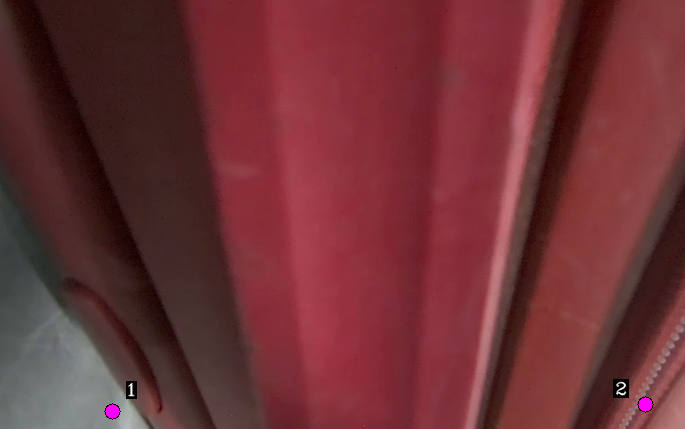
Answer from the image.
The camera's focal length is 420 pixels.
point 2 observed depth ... 75 mm.
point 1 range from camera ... 122 mm.
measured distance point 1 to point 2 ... 131 mm.
